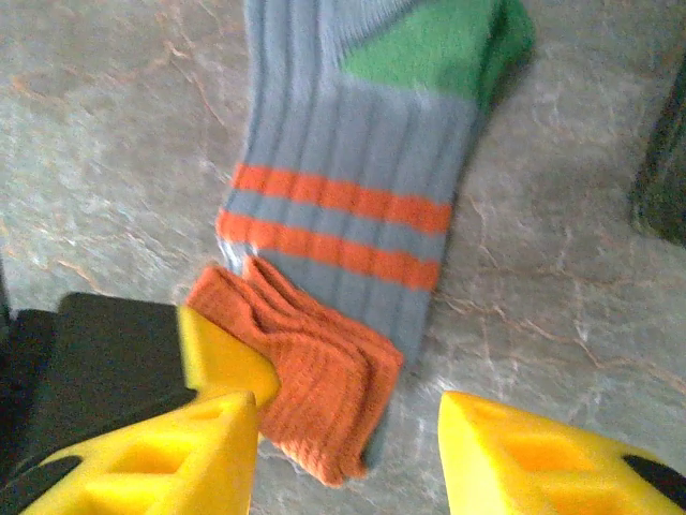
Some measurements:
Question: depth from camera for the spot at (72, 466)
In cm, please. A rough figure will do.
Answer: 6cm.

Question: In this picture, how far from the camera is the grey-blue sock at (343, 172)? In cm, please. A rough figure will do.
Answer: 15cm.

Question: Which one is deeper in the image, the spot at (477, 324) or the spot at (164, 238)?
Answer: The spot at (164, 238).

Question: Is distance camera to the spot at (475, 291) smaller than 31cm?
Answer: Yep.

